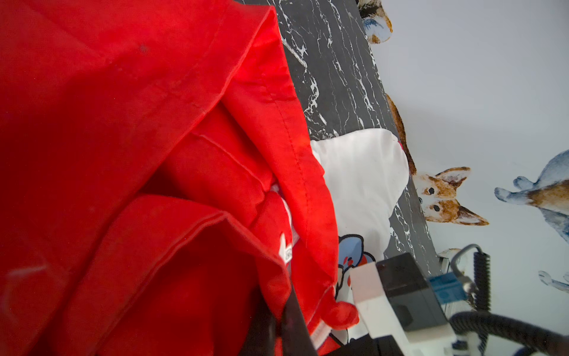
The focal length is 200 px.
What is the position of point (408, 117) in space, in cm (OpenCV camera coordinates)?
(31.5, -12.9, 48.3)

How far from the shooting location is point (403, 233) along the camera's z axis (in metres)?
0.395

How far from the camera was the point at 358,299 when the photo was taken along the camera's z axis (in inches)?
4.74

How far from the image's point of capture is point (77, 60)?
3.35 inches

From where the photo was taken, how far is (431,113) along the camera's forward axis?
0.450m

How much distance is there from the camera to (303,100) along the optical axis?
0.261 meters

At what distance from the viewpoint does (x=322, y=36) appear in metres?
0.313

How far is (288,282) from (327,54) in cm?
32.9

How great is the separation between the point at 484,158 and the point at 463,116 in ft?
0.318

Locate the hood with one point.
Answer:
(154, 123)

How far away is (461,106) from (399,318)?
0.483 metres

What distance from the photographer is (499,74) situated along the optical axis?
36.2 cm

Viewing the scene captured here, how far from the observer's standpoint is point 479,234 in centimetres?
48.5

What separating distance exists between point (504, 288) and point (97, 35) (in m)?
0.830

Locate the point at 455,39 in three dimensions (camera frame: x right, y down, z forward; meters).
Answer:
(0.338, -0.241, 0.380)

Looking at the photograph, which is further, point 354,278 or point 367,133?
point 367,133

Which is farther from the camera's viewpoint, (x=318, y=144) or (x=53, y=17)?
(x=318, y=144)

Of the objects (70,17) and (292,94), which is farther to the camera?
(292,94)
